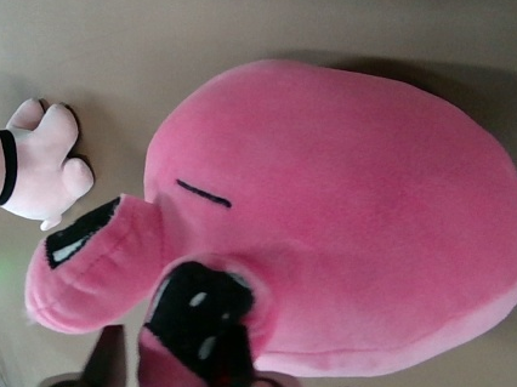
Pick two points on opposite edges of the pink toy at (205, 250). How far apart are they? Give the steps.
True span ≈ 19.4 cm
Edges: (26, 302), (512, 163)
Apparent span = √((512 - 26)² + (302 - 163)²) = 505 px
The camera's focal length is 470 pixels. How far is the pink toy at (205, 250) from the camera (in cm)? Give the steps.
Distance from the camera = focal length × true span / apparent span = 470 × 19.4 / 505 = 18.1 cm
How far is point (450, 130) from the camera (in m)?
0.18
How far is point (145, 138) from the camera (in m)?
0.41
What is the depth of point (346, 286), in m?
0.16
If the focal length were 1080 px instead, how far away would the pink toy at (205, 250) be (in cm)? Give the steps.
Distance from the camera = focal length × true span / apparent span = 1080 × 19.4 / 505 = 41.5 cm
